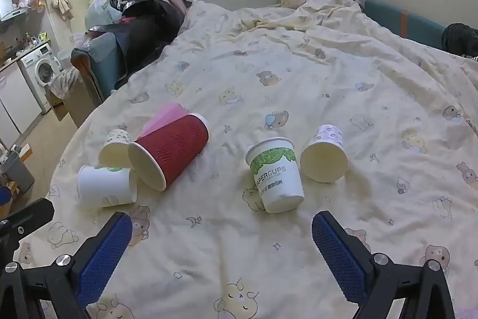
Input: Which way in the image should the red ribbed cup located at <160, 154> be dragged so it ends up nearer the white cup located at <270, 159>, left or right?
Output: Right.
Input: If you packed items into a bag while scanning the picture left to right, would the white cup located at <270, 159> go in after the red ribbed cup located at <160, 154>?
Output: Yes.
